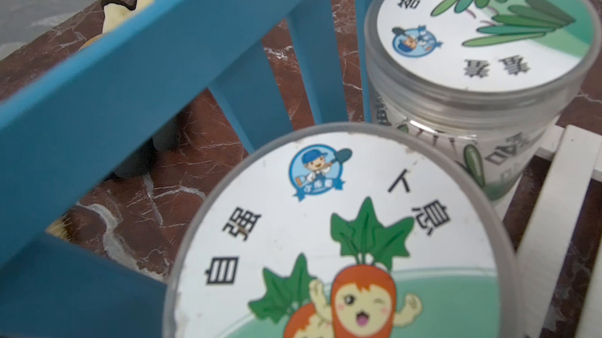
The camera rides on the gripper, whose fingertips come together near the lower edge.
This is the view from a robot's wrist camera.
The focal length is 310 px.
From the wrist camera view, how far is the leaf-lidded jar near 483,24 from the fingertips? Measure in millimeters.
Answer: My estimate: 111 millimeters.
To aim straight at the seed container near 335,276, how far up or down in the tool frame should the gripper travel? Measure in millimeters.
Answer: Around 35 millimeters up, I think.
How far to the side of the end effector does the seed container near 335,276 lie? Measure in millimeters.
Answer: My estimate is 3 millimeters left.
the depth at the seed container near 335,276? Measure in millimeters.
Answer: About 69 millimeters from the camera.
